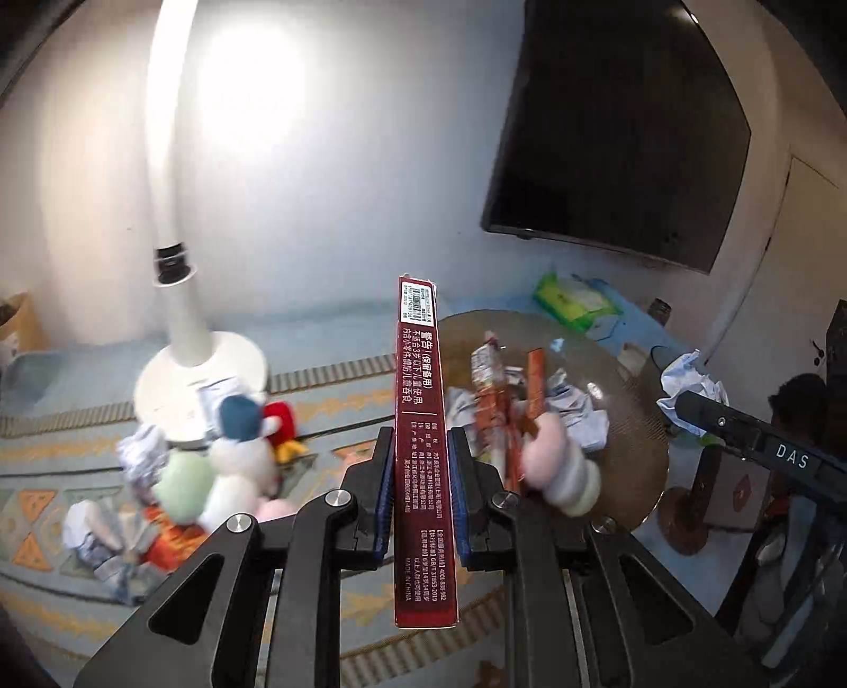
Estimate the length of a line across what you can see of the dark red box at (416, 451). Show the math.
Physical span ≈ 1.7 cm
Edges: (395, 453), (447, 450)
Span in the image = sqrt((447 - 395)^2 + (453 - 450)^2) = 52 px
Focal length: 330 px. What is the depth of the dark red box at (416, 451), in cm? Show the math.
Distance from the camera = focal length * physical span / span in the image = 330 * 1.7 / 52 = 10.8 cm
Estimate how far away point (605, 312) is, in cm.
48.0
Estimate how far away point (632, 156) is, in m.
0.315
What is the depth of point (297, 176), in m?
0.297
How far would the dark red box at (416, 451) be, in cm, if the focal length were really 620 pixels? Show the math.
Distance from the camera = focal length * physical span / span in the image = 620 * 1.7 / 52 = 20.3 cm
